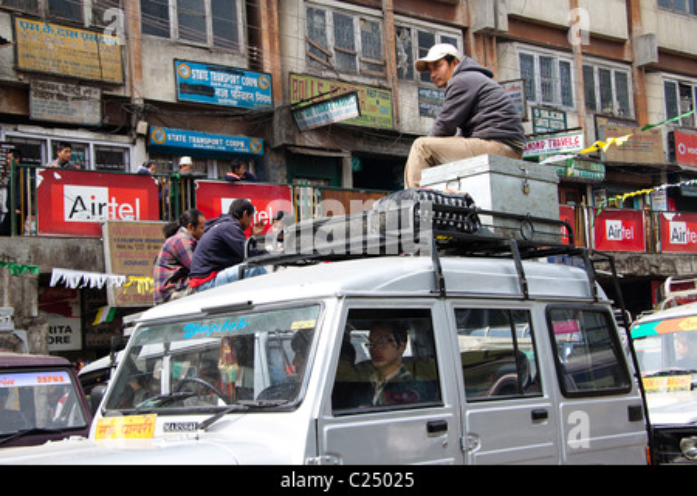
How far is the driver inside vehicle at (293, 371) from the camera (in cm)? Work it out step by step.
Edge pixels: (312, 328), (270, 400)
Actual size ≈ 36.5 cm
Size in the image = √((312 - 270)² + (400 - 328)²) = 83 px
Focal length ≈ 770 px
Distance from the camera = focal length × actual size / size in the image = 770 × 36.5 / 83 = 338.6 cm
